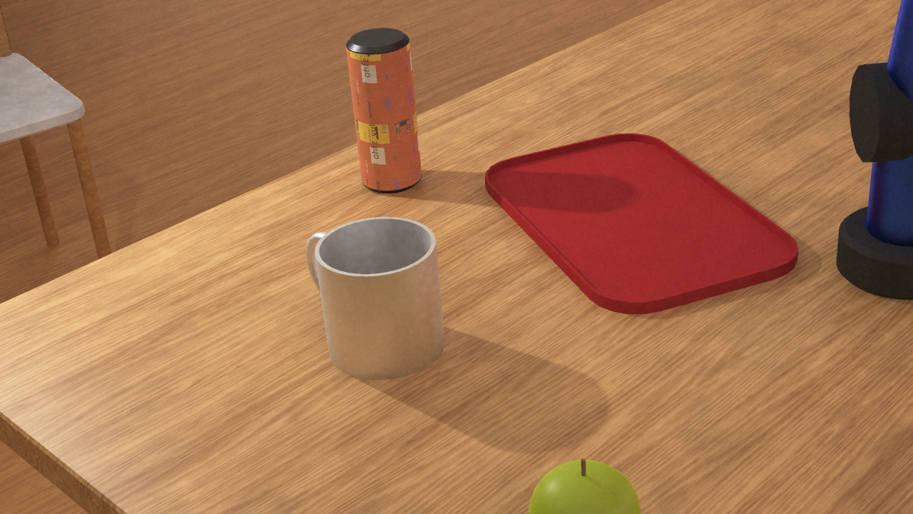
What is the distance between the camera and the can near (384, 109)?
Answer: The camera is 107.4 centimeters from the can near (384, 109).
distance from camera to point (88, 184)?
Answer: Roughly 251.7 centimeters.
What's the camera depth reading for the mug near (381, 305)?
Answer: It's 84.4 centimeters away.
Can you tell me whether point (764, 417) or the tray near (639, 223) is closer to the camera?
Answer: Closer: point (764, 417)
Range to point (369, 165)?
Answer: It's about 110.5 centimeters away.
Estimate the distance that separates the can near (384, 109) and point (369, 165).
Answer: It comes to 5.6 centimeters.
